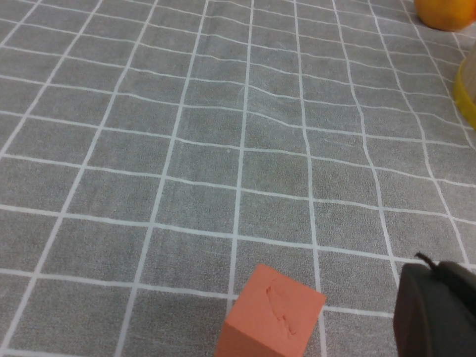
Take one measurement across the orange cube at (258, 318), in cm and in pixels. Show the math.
Real span ≈ 3.4 cm
Edge pixels: (231, 307), (308, 339)
Apparent span = sqrt((308 - 231)^2 + (339 - 307)^2) = 83 px
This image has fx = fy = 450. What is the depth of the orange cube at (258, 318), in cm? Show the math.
Distance from the camera = focal length * real span / apparent span = 450 * 3.4 / 83 = 18.4 cm
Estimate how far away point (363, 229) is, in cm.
28.2
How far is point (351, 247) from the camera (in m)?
0.268
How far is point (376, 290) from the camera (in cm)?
24.8
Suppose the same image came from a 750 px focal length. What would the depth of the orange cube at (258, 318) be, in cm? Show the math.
Distance from the camera = focal length * real span / apparent span = 750 * 3.4 / 83 = 30.7 cm
